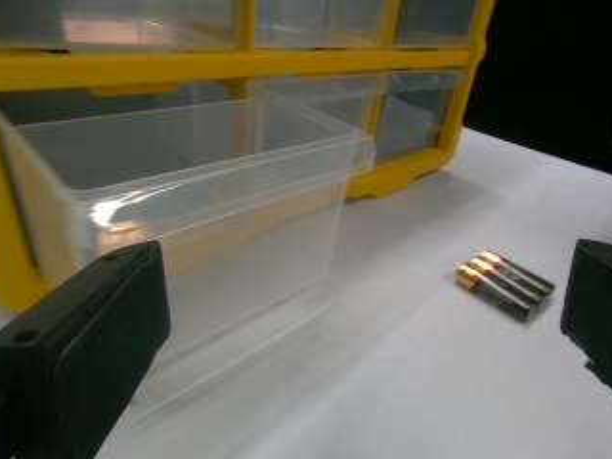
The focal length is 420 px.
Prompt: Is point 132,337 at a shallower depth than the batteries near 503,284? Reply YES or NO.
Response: YES

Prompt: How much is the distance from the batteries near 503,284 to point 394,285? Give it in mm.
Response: ~69 millimetres

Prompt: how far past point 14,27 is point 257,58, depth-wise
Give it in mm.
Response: Around 66 millimetres deeper.

